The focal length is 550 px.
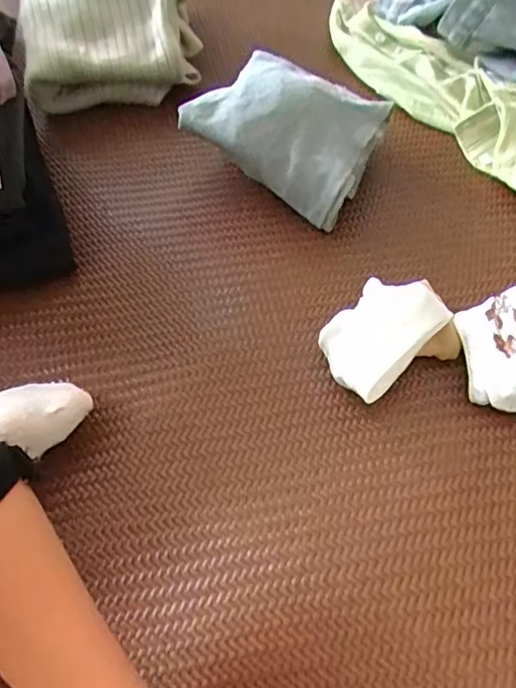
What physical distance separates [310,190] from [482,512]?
29.9cm

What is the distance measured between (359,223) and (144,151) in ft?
0.808

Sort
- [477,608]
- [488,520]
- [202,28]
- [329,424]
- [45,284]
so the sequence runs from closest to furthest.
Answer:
[477,608], [488,520], [329,424], [45,284], [202,28]

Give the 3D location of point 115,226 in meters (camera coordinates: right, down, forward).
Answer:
(-0.138, -0.114, 0.532)

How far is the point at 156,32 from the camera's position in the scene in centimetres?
61.7

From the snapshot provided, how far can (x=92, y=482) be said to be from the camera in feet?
1.277

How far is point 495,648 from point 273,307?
0.929ft

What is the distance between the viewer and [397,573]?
337mm

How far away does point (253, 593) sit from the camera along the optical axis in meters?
0.338

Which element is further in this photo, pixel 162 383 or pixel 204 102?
pixel 204 102

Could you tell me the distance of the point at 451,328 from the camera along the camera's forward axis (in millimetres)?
422

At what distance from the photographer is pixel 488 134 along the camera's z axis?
560mm

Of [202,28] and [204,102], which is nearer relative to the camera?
[204,102]

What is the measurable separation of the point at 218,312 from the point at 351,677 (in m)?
0.275

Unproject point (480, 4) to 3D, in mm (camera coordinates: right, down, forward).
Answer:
(234, -357, 580)

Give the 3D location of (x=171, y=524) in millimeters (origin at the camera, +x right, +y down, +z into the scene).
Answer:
(-58, 121, 371)

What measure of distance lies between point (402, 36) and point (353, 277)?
37.1cm

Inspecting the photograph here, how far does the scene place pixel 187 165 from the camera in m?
0.586

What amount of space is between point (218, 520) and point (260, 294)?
0.639 feet

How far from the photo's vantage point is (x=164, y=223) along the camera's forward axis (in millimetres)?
535

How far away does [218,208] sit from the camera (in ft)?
1.797

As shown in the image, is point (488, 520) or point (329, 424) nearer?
point (488, 520)

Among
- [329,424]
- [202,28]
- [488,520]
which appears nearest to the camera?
[488,520]
